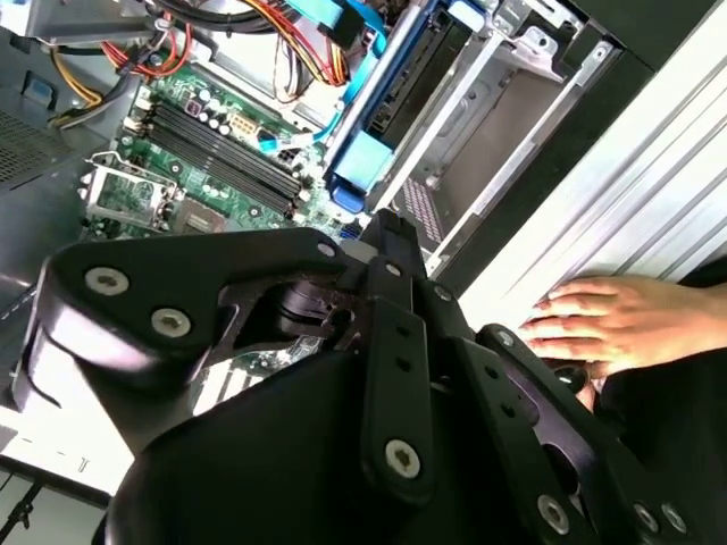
Question: Does point (180, 153) lie farther from the camera than point (428, 492)? Return JSON.
Answer: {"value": true}

Question: Find the distance between point (454, 262) and the camera. Use inches. Return JSON.
Answer: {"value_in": 9.8}

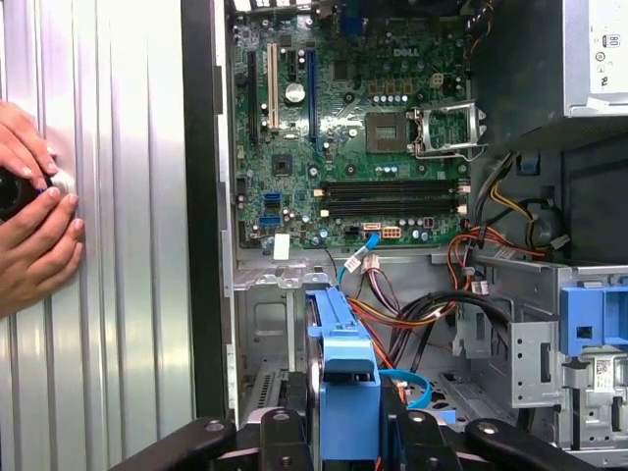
Question: Find the distance between point (198, 139) and the camera. Use inches. Return JSON.
Answer: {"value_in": 10.0}

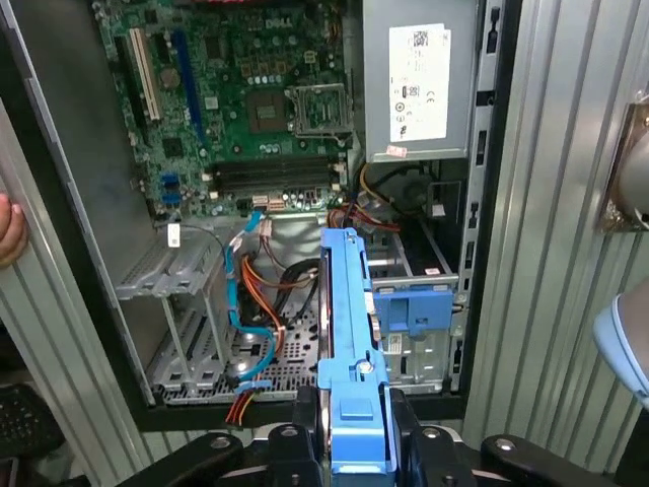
Question: Find the distance between point (409, 392) and the camera. Use inches. Return JSON.
Answer: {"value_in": 16.3}

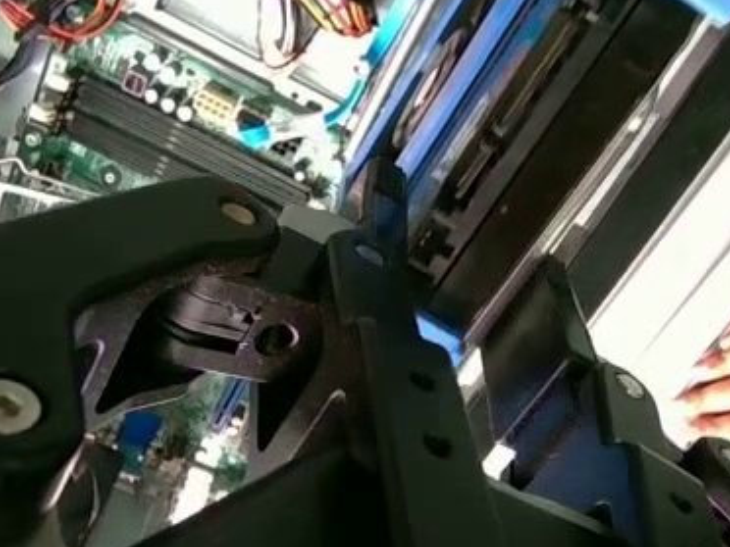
Question: Find the distance between point (632, 226) and the camera. Use inches. Return JSON.
Answer: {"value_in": 10.4}

